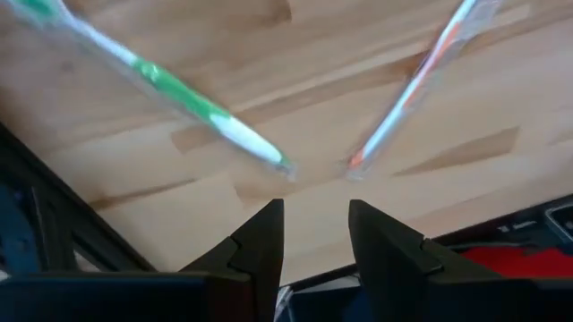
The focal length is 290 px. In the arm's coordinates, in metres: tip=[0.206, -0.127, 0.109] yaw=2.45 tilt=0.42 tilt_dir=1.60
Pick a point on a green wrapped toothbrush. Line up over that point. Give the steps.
Green wrapped toothbrush: at (179, 89)
Where the gripper would land: (257, 95)
Error right in the picture ≈ -0.047 m
Error up in the picture ≈ 0.010 m
Picture right, in the arm's axes = (cos(yaw), sin(yaw)) = (cos(2.45), sin(2.45)) = (-0.770, 0.638)
Picture up, in the arm's axes = (-sin(yaw), cos(yaw)) = (-0.638, -0.770)
Move = error right × picture right + error up × picture up = -0.047 × (-0.770, 0.638) + 0.010 × (-0.638, -0.770) = (0.030, -0.038) m
Target = tip + move = (0.206, -0.127) + (0.030, -0.038) = (0.236, -0.165) m
Length of the move = √(0.030² + (-0.038)²) = 0.048 m
Lined up before the move (within 0.02 m)? 0.048 ≥ 0.02, so no
